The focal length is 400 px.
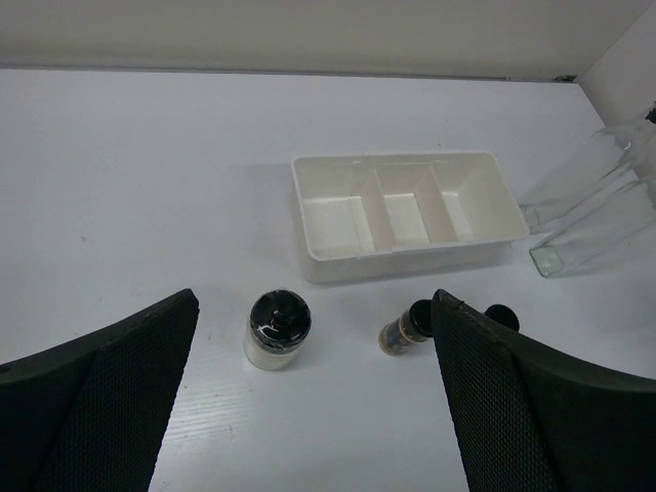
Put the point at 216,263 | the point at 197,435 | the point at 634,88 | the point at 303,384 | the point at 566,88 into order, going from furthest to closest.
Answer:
1. the point at 566,88
2. the point at 634,88
3. the point at 216,263
4. the point at 303,384
5. the point at 197,435

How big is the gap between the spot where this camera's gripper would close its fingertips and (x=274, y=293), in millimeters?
244

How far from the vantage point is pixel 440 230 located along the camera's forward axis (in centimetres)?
56.2

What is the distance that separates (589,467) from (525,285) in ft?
1.932

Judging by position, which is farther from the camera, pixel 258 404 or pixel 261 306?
pixel 258 404

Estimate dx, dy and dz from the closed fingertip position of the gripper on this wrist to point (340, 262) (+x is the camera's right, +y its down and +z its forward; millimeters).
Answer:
(21, -2, 309)

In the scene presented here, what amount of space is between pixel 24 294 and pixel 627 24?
108.4 cm

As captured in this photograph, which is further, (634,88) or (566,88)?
(566,88)

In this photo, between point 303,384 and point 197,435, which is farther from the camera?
point 303,384

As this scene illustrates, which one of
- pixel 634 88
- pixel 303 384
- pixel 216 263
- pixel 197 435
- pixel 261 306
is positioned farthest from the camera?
pixel 634 88

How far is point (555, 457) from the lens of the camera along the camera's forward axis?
6.7 centimetres

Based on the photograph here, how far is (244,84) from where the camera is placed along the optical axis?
64.6 cm

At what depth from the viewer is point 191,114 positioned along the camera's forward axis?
59.6 cm

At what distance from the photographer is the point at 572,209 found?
1.884 ft

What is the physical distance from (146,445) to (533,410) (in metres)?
0.096

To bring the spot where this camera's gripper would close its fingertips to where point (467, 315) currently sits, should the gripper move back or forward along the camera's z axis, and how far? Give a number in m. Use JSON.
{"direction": "back", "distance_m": 0.037}

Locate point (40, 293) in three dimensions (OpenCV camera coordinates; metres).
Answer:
(-0.319, 0.049, 0.442)

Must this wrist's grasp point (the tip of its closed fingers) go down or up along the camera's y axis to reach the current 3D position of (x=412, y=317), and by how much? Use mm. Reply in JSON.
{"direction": "down", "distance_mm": 53}

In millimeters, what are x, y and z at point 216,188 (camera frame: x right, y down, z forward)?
(-152, -84, 550)

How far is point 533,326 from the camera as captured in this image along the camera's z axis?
56.5 cm

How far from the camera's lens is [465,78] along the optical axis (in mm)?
796

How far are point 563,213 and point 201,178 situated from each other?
0.530m

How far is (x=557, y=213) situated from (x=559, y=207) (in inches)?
0.72

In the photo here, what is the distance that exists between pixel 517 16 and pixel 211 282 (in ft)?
2.239

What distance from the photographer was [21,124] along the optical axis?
52.7 cm

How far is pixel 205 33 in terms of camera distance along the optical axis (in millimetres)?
603

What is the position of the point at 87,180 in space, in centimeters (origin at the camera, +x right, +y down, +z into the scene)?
(-30.8, -8.8, 51.2)
